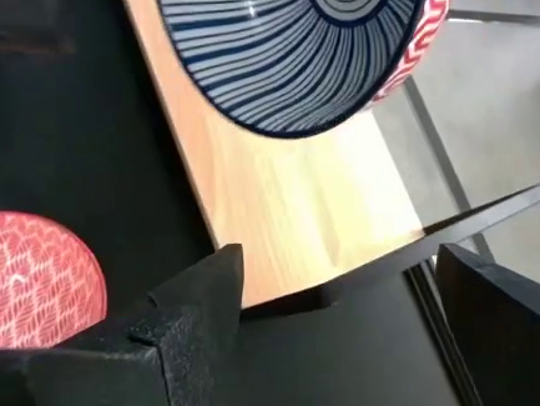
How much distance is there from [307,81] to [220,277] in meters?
0.11

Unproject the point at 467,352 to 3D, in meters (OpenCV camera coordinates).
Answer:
(0.045, 0.034, 0.088)

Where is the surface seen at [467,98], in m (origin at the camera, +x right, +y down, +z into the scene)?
(0.985, -0.524, 1.923)

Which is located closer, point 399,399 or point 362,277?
point 362,277

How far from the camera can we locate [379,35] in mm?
147

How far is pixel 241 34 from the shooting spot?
0.18 meters

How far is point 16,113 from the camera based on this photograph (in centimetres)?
33.8

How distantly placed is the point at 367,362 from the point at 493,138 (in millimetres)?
1896

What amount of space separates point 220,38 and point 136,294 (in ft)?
0.73

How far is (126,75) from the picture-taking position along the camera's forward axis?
38.2 cm

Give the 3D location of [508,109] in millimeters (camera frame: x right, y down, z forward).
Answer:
(1269, -499, 2024)

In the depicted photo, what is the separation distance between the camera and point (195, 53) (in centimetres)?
18.0

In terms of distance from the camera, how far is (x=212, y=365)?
0.09 meters

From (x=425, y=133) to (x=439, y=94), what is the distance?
266 millimetres

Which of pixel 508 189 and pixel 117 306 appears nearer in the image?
pixel 117 306

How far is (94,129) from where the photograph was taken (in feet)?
1.17

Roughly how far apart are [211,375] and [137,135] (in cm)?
31.6

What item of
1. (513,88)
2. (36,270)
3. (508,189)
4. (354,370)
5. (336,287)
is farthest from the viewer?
(513,88)

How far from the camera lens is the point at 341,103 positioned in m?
0.15

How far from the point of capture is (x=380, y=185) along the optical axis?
0.39 metres

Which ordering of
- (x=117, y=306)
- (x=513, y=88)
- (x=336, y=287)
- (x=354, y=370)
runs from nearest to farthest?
(x=336, y=287), (x=117, y=306), (x=354, y=370), (x=513, y=88)

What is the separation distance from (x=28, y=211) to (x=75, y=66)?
0.13m

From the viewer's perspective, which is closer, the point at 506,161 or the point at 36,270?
the point at 36,270
